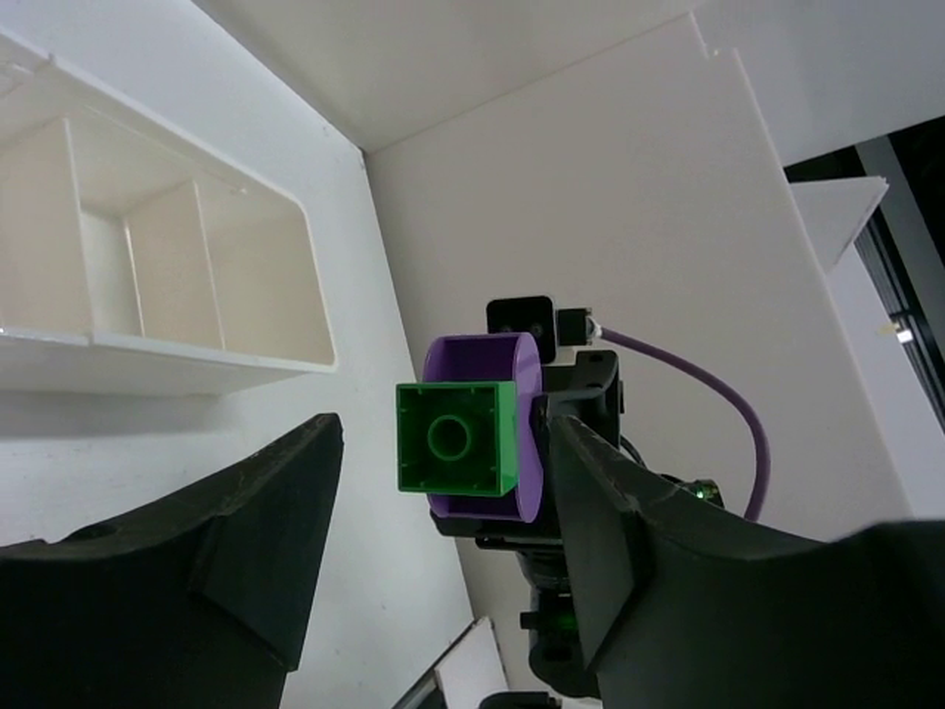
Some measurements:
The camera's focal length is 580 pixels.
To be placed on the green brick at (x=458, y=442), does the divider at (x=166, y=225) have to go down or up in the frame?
Down

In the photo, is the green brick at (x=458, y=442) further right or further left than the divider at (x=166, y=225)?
Right

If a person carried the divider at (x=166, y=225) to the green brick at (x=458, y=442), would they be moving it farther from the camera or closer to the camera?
Closer

